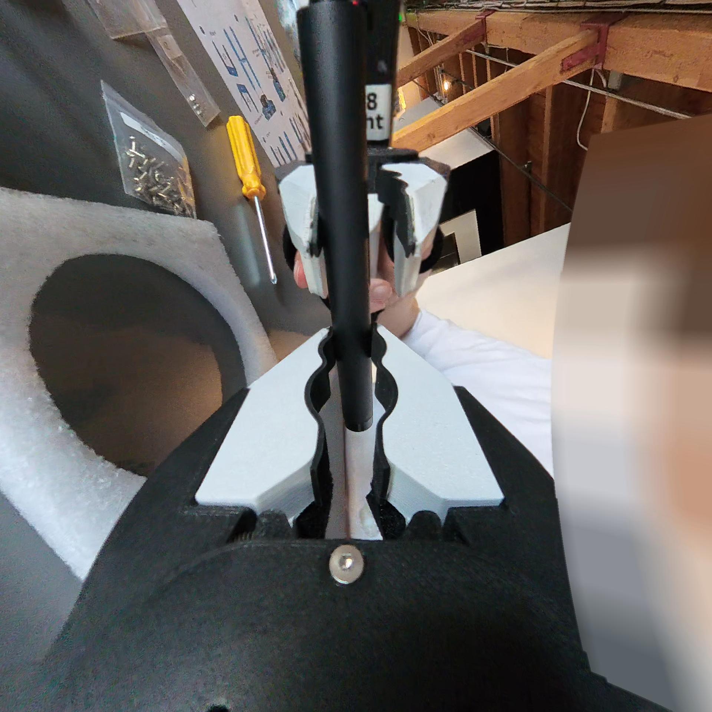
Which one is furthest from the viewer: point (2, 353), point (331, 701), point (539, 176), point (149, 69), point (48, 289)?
point (539, 176)

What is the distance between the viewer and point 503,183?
486.7cm

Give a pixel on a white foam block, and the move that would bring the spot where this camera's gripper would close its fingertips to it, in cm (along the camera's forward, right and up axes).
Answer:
(96, 231), offset (-5.4, -8.5, 2.7)

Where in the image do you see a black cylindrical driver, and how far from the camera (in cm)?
(346,193), 9.6 cm

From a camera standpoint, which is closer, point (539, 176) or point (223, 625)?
point (223, 625)

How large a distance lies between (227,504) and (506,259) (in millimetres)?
3511

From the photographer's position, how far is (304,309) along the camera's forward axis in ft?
0.91

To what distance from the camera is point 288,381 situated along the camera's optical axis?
0.320ft

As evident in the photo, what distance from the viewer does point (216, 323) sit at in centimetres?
15.7

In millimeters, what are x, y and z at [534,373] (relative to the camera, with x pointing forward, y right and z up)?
(356, 213, -21)

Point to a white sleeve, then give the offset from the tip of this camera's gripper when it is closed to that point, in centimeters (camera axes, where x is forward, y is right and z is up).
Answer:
(481, 366), offset (22.8, 16.1, -2.7)

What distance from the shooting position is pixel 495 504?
0.06 meters

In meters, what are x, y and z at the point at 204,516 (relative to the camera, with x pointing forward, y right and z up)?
(0.061, -0.031, -0.033)

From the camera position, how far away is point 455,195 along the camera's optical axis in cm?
497.7

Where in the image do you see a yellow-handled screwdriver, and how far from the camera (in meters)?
[244, 154], 0.231 meters

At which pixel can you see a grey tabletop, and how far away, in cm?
(58, 96), 11.4 cm

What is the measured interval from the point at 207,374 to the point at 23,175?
0.09 metres

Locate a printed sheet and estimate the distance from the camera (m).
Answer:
(246, 77), 0.312 m

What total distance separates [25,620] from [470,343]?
41.8 centimetres

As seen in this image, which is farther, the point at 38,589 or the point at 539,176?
the point at 539,176

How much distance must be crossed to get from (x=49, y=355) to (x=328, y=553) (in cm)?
9.7

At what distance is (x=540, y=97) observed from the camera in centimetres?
375.8

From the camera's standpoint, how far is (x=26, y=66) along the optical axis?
4.18 inches
